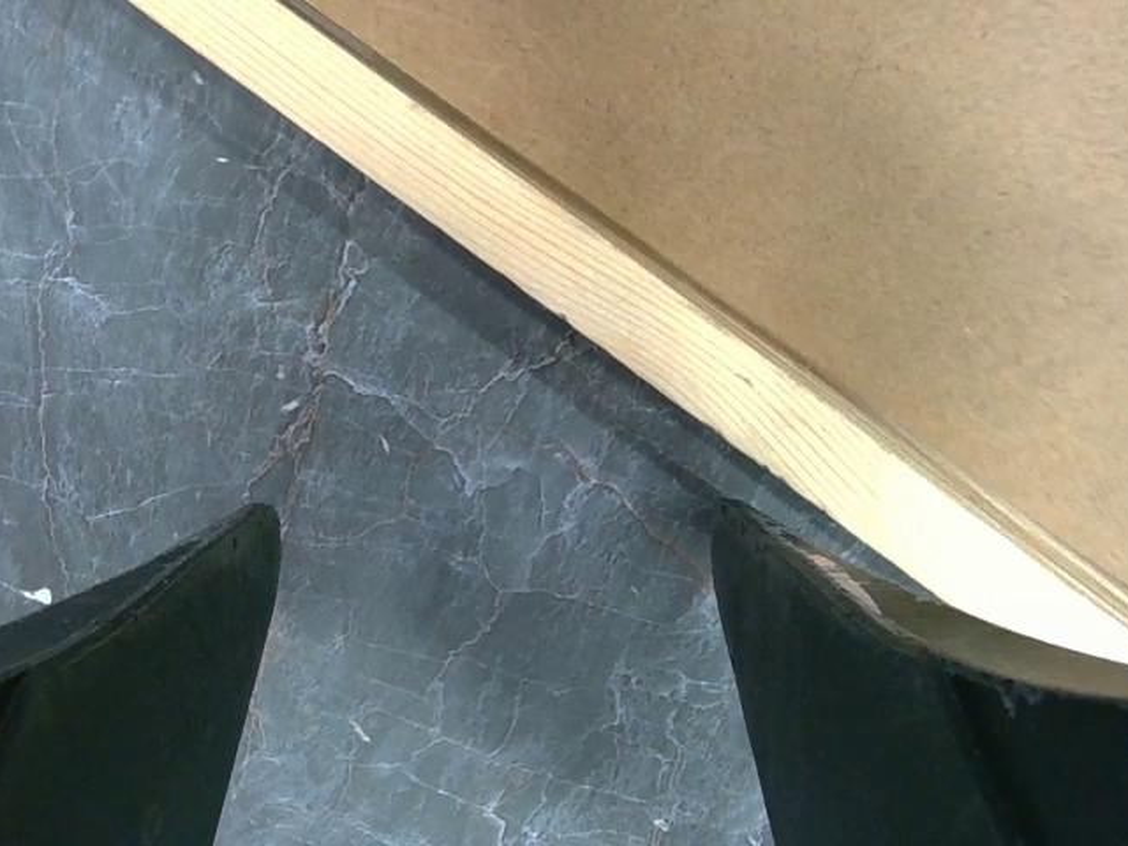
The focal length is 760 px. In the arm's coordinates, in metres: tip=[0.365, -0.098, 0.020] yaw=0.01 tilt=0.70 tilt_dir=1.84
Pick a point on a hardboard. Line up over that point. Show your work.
Hardboard: pixel (855, 212)
Where the gripper would land: (502, 504)
Error right in the picture ≈ 0.063 m
Error up in the picture ≈ 0.057 m
Picture right, in the arm's axes = (cos(yaw), sin(yaw)) = (cos(0.01), sin(0.01)) = (1.000, 0.010)
Picture up, in the arm's axes = (-sin(yaw), cos(yaw)) = (-0.010, 1.000)
Move = error right × picture right + error up × picture up = 0.063 × (1.000, 0.010) + 0.057 × (-0.010, 1.000) = (0.062, 0.058) m
Goal = tip + move = (0.365, -0.098) + (0.062, 0.058) = (0.427, -0.040) m
Distance to move = √(0.062² + 0.058²) = 0.085 m
Already lined up (within 0.02 m)? 0.085 ≥ 0.02, so no
